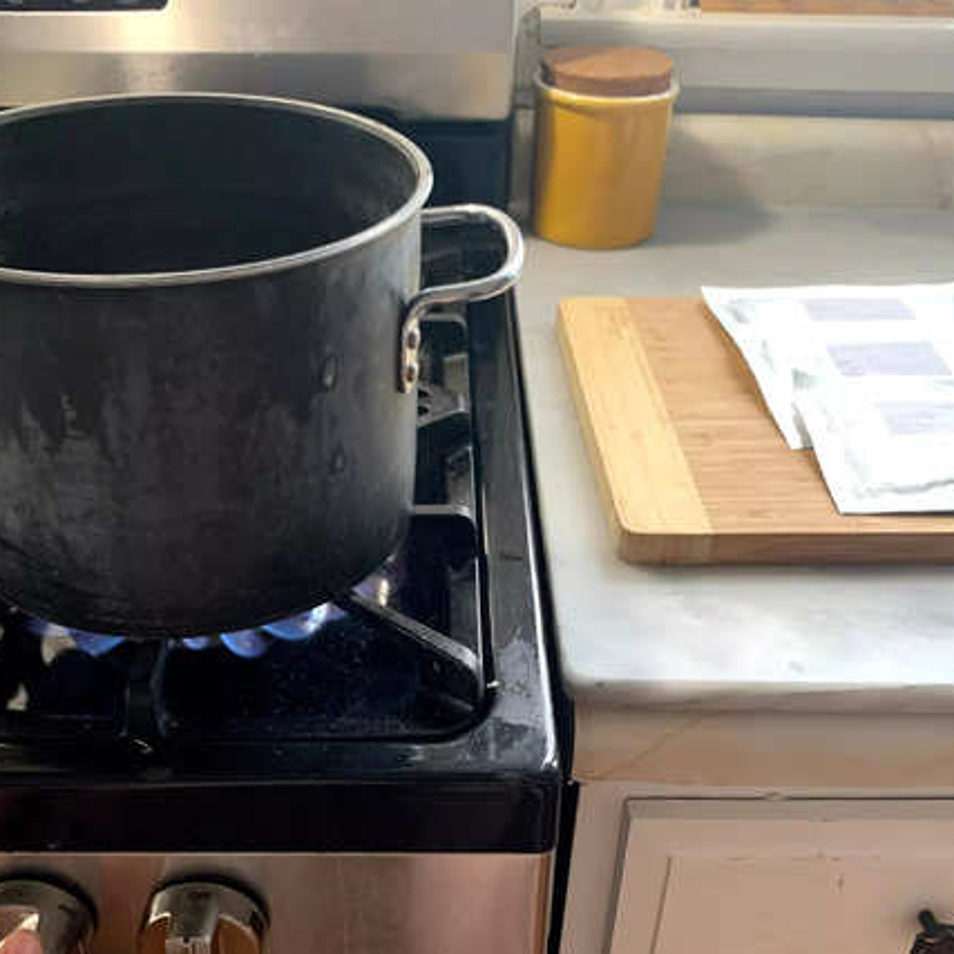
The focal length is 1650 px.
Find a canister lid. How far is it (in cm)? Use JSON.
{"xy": [608, 70], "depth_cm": 112.1}
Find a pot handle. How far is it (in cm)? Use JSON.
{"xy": [459, 287], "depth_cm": 71.3}
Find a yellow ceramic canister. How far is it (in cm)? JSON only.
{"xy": [602, 144], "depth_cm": 112.7}
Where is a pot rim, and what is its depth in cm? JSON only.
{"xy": [137, 280], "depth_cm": 62.7}
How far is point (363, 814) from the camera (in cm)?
74.0
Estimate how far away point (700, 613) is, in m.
0.816
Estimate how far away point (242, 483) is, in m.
0.686
